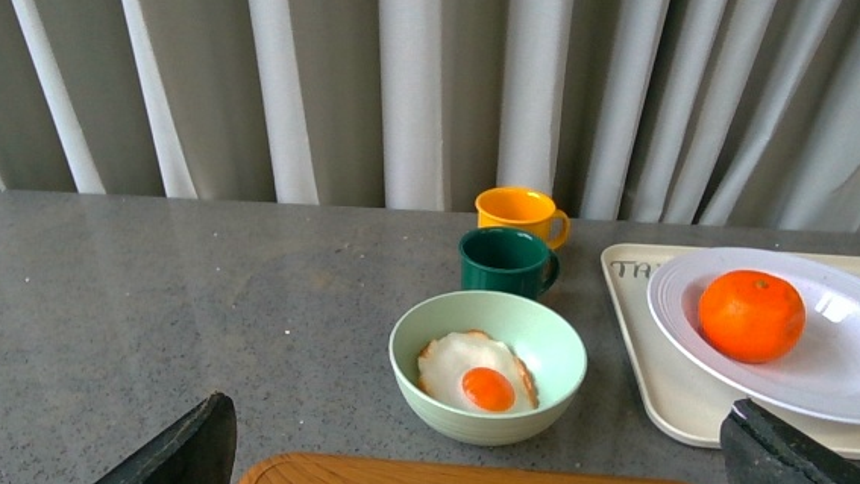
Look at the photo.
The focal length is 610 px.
> how far forward along the gripper's axis is the orange seen at (751,310) relative to the finger tips
about 29.8 cm
> How far apart sideways are the gripper tips and the orange seen at (751,310), and in what direction?
right: 23.6 cm
> The pale green bowl seen at (549,346), left or right of the fingertips, and how much?
right: 8.4 cm
